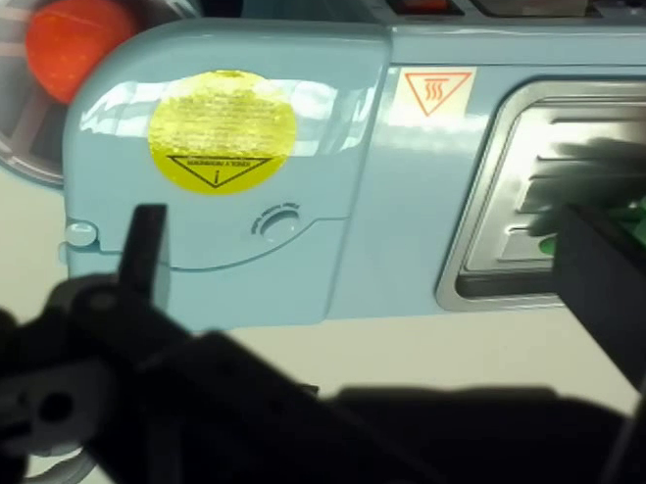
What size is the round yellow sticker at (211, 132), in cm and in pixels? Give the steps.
Real size ≈ 6.4 cm
Endpoints: (148, 132), (295, 132)
Apparent size = 295 - 148 = 147 px
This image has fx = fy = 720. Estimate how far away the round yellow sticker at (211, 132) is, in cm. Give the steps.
Depth = focal length * real size / apparent size = 720 * 6.4 / 147 = 31.3 cm
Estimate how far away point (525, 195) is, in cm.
37.7
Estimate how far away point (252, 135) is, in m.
0.31
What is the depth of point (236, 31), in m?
0.29
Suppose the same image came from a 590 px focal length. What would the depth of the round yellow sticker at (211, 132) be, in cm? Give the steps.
Depth = focal length * real size / apparent size = 590 * 6.4 / 147 = 25.7 cm
